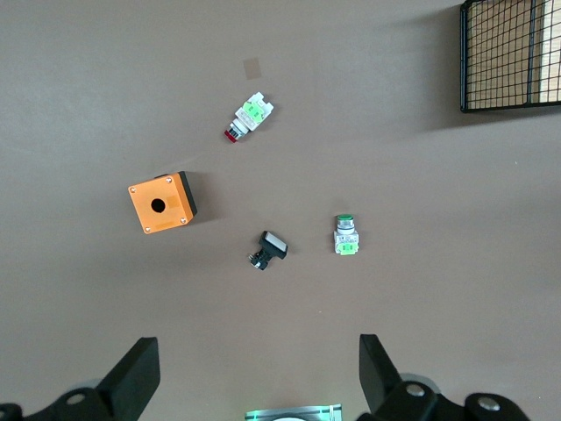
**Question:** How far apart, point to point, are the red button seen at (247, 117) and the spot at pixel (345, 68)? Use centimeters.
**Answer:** approximately 17.0 centimeters

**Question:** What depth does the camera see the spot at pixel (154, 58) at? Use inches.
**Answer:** approximately 20.5 inches

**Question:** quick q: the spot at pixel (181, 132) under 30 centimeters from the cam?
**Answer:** no

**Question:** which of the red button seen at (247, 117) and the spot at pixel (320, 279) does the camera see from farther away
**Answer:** the spot at pixel (320, 279)

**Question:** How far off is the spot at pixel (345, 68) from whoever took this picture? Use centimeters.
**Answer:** approximately 52.4 centimeters

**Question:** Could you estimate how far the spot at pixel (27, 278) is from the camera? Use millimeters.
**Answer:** approximately 612 millimeters

